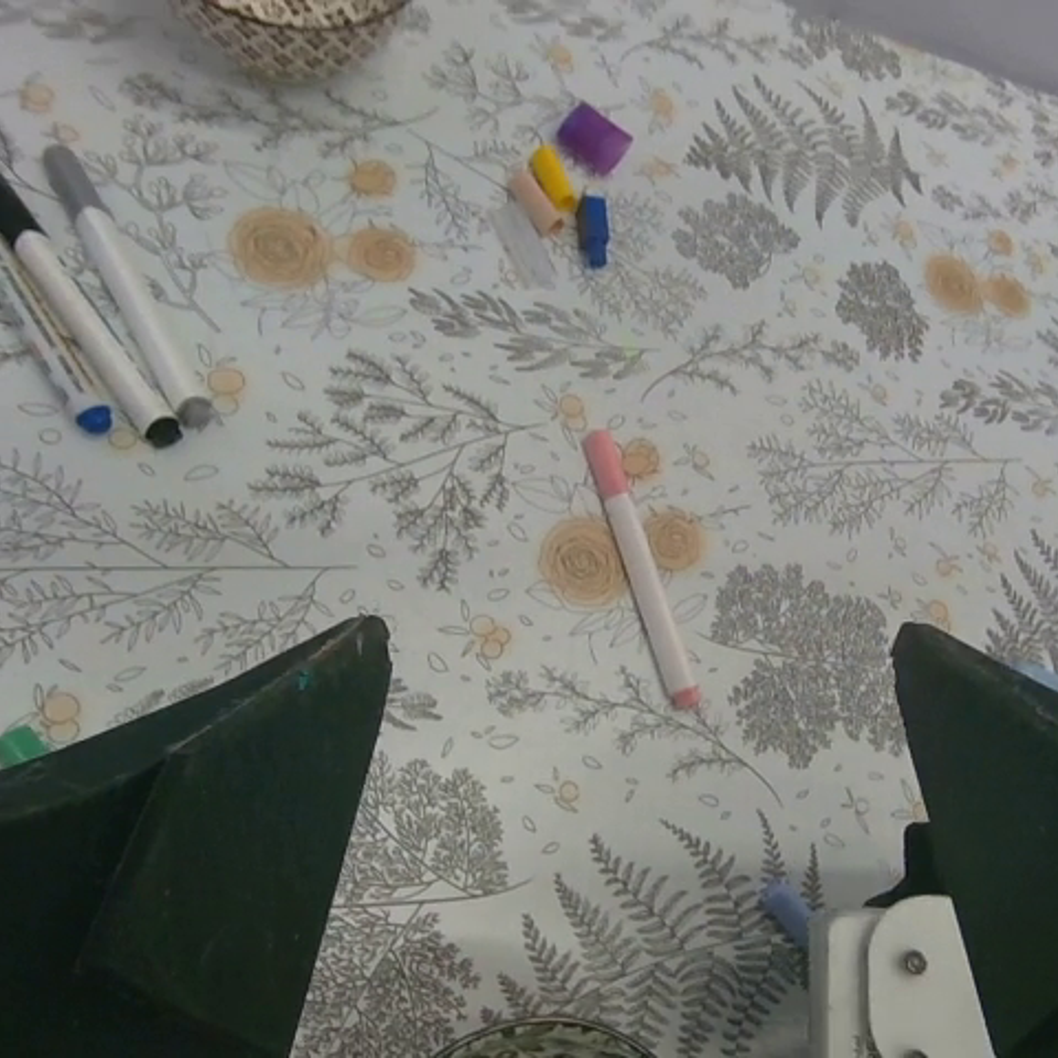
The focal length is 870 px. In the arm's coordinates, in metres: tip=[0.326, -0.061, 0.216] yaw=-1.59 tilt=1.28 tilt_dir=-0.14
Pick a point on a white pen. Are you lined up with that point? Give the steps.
White pen: pixel (177, 380)
Spot straight below the gripper: (448, 769)
Gap right in the image: about -0.114 m
Gap up in the image: about 0.131 m
Image right, in the arm's axes = (cos(yaw), sin(yaw)) = (cos(-1.59), sin(-1.59)) = (-0.019, -1.000)
Image up, in the arm's axes = (-sin(yaw), cos(yaw)) = (1.000, -0.019)
Move = gap right * image right + gap up * image up = -0.114 * (-0.019, -1.000) + 0.131 * (1.000, -0.019) = (0.133, 0.112) m
New position = tip + move = (0.326, -0.061) + (0.133, 0.112) = (0.459, 0.051) m
Distance to move = sqrt(0.133^2 + 0.112^2) = 0.174 m
Lined up (within 0.02 m)? 0.174 >= 0.02, so no
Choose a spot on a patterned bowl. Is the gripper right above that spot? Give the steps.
Patterned bowl: pixel (276, 38)
Spot straight below the gripper: (448, 769)
Gap right in the image: about -0.100 m
Gap up in the image: about 0.259 m
Image right, in the arm's axes = (cos(yaw), sin(yaw)) = (cos(-1.59), sin(-1.59)) = (-0.019, -1.000)
Image up, in the arm's axes = (-sin(yaw), cos(yaw)) = (1.000, -0.019)
Move = gap right * image right + gap up * image up = -0.100 * (-0.019, -1.000) + 0.259 * (1.000, -0.019) = (0.261, 0.095) m
New position = tip + move = (0.326, -0.061) + (0.261, 0.095) = (0.587, 0.034) m
Distance to move = sqrt(0.261^2 + 0.095^2) = 0.278 m
Lined up (within 0.02 m)? 0.278 >= 0.02, so no
